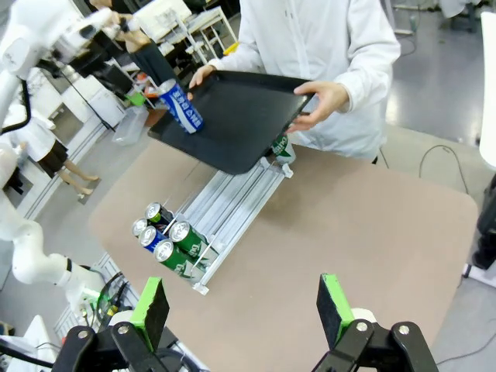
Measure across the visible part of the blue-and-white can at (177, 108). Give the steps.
Physical span ~ 5.1 cm
Edges: (170, 113), (189, 100)
Span in pixels = sqrt((189 - 170)**2 + (113 - 100)**2) = 23 px
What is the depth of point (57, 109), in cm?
338.6
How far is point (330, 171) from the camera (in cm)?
68.3
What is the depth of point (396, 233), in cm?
52.2
